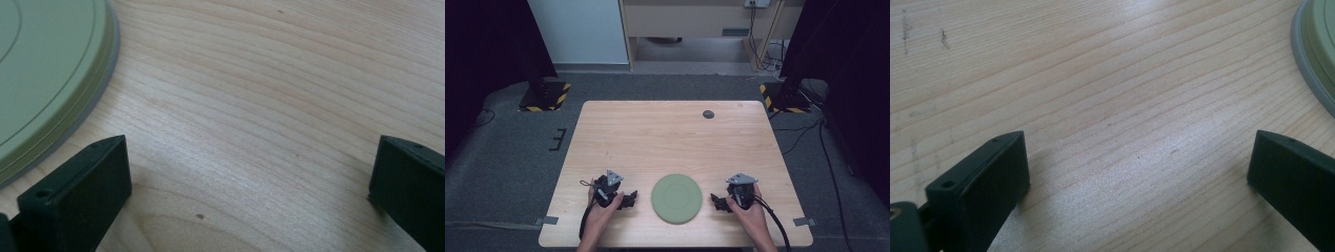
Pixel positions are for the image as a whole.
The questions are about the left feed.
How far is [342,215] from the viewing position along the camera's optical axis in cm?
9.0

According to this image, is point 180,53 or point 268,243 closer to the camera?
point 268,243

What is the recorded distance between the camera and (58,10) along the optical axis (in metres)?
0.127

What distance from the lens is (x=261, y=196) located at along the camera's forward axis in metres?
0.094

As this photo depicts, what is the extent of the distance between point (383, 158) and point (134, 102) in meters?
0.100

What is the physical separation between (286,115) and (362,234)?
0.053 meters

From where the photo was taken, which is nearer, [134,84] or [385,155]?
[385,155]

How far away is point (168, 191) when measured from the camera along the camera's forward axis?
96 millimetres

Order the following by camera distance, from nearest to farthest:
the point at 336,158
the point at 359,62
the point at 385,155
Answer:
the point at 385,155
the point at 336,158
the point at 359,62

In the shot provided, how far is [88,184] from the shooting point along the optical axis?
0.062 meters

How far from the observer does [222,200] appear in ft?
0.309

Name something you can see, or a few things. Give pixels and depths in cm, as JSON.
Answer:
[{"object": "plate", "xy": [36, 76], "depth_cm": 10.9}]

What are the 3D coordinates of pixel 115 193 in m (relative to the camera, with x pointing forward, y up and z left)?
(0.074, -0.020, 0.031)

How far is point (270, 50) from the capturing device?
128mm

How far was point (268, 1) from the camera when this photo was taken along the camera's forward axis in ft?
0.476

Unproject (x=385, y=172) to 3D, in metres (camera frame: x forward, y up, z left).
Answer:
(0.076, -0.014, -0.050)

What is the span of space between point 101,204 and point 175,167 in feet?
0.119

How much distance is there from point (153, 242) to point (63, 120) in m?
0.061
